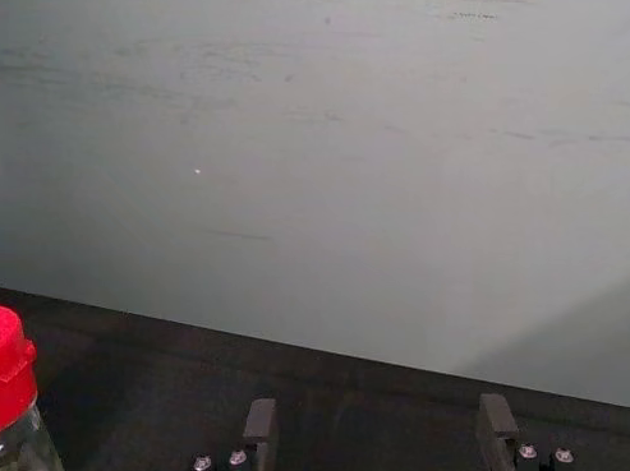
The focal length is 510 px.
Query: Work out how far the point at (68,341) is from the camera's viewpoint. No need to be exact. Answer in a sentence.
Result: From where the picture was taken, the point at (68,341) is about 418 mm away.
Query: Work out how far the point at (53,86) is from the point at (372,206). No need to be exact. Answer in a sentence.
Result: The direct distance between the point at (53,86) and the point at (372,206) works out to 481 mm.
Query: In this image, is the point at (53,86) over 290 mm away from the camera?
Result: Yes
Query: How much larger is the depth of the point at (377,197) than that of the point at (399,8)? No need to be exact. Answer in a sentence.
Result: Compared with the point at (399,8), the point at (377,197) is farther from the lens by 95 mm.
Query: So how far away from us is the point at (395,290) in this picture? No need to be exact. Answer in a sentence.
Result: The range from the camera to the point at (395,290) is 705 mm.
